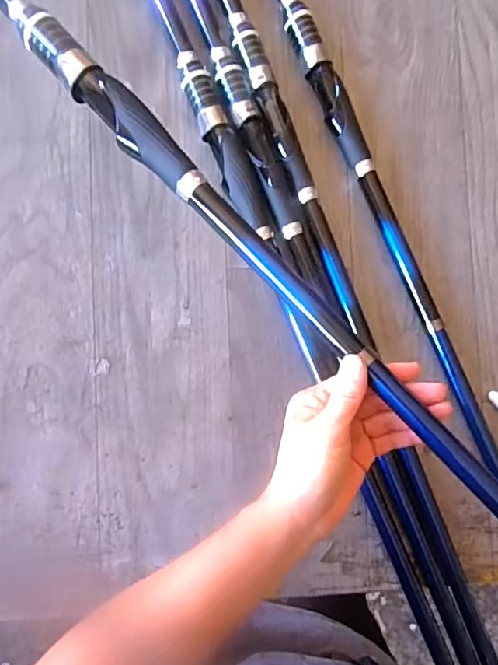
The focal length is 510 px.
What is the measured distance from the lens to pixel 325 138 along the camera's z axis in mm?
543

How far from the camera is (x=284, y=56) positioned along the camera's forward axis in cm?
55.5

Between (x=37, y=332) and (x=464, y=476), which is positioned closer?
(x=464, y=476)

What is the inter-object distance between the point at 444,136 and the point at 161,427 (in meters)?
0.414

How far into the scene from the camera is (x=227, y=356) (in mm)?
488

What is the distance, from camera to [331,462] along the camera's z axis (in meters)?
0.318

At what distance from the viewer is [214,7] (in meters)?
0.536

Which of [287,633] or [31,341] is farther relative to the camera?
[31,341]

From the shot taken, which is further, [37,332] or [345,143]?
[345,143]

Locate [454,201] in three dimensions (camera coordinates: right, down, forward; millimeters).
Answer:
(210, -123, 548)

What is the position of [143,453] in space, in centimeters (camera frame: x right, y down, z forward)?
(-9.8, 11.9, 45.9)

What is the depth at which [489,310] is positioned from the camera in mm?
528

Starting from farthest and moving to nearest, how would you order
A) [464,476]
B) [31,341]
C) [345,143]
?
1. [345,143]
2. [31,341]
3. [464,476]

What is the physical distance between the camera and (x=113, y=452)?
457 millimetres

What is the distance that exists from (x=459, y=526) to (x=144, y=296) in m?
0.378

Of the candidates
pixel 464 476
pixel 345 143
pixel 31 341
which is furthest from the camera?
pixel 345 143

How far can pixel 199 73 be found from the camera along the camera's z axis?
517 mm

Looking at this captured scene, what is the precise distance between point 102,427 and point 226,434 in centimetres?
11.5

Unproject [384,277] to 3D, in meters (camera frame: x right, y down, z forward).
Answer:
(0.134, -0.046, 0.520)

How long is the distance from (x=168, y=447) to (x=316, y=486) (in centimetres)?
19.1

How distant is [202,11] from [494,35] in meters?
0.309

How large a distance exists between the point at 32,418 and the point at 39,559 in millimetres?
126

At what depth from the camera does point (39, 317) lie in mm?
473
